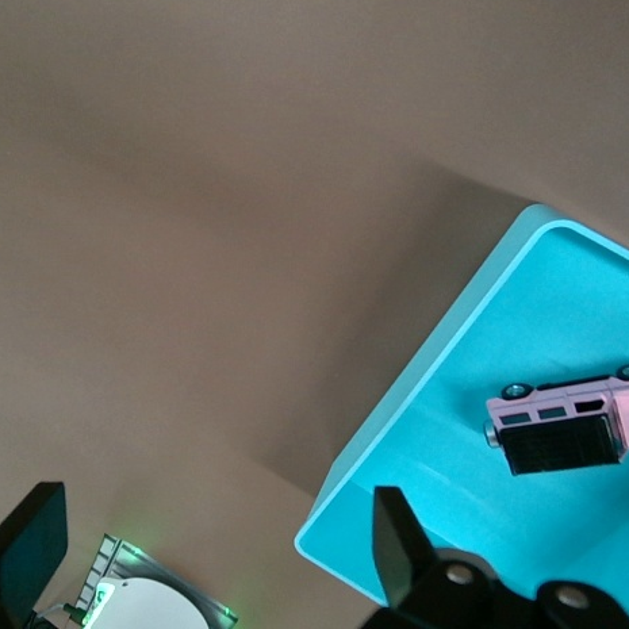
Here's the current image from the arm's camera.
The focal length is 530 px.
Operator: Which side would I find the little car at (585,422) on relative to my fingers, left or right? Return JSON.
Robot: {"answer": "right"}
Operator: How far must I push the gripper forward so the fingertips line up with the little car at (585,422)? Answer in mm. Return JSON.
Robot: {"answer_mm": 193}
